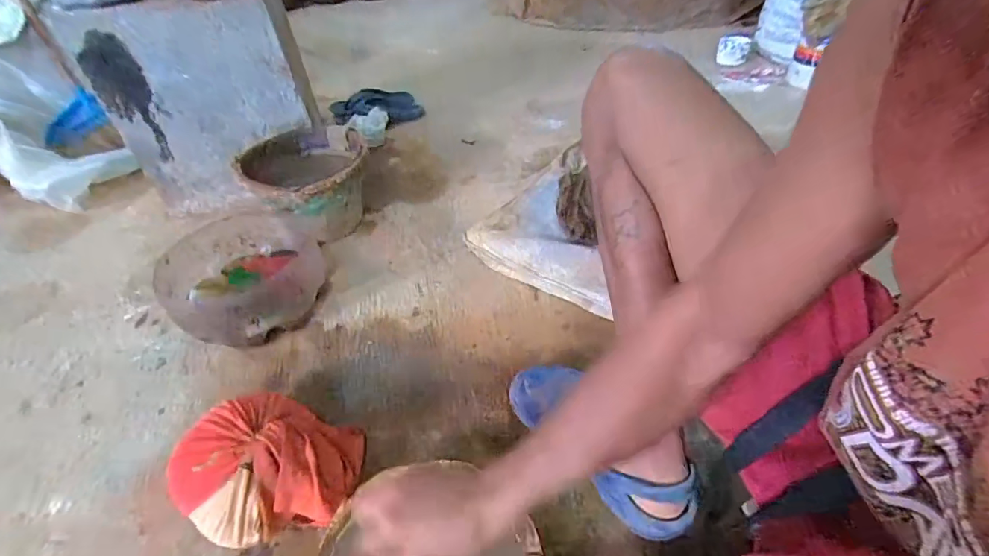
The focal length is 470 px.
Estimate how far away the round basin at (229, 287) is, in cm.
80.9
